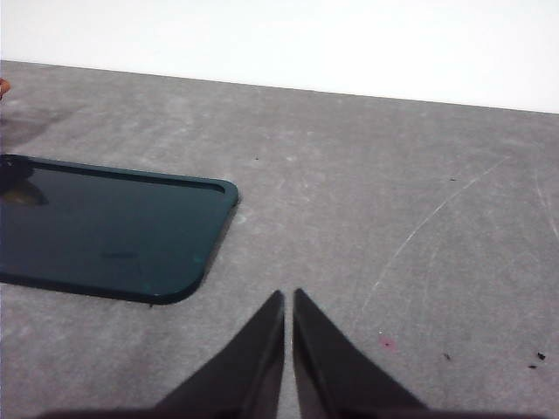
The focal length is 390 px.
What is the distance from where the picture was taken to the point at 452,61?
62.6cm

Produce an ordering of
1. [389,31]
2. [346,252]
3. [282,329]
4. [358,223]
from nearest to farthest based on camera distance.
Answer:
[282,329] → [346,252] → [358,223] → [389,31]

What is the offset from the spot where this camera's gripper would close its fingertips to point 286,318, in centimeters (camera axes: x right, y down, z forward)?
(-0.1, 4.4, 14.1)

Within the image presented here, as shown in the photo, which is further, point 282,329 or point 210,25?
point 210,25

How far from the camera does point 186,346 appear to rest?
0.792 feet

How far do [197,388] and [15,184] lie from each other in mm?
395

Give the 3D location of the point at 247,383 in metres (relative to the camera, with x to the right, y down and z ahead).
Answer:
(-0.007, 0.033, 0.073)

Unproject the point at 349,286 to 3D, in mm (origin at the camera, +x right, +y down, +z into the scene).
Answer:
(47, 58, 292)

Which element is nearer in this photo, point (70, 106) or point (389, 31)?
point (70, 106)

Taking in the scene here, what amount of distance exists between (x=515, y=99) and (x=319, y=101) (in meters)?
0.319

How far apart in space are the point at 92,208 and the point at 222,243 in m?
0.127

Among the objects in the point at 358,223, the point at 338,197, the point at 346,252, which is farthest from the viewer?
the point at 338,197

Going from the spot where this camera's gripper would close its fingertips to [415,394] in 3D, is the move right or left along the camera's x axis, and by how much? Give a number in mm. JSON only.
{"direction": "right", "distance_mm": 72}

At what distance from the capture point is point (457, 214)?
15.11 inches

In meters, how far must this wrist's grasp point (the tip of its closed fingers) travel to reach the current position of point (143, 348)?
0.155

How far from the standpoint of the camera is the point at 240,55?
668mm

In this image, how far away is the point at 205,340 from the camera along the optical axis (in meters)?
0.246

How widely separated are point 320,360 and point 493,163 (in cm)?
47.8

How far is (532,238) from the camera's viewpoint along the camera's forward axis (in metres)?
0.356

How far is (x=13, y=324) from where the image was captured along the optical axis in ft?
0.810

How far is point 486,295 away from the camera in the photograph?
0.292 m

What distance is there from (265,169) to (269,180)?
23mm

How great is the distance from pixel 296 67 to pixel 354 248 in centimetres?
43.3

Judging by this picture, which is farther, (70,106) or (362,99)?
(362,99)

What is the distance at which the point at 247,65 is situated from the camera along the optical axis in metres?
0.676

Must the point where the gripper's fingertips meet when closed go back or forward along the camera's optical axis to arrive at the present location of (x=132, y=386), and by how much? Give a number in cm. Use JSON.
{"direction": "forward", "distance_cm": 9.5}

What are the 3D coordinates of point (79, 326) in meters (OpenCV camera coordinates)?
(-0.130, 0.075, 0.249)
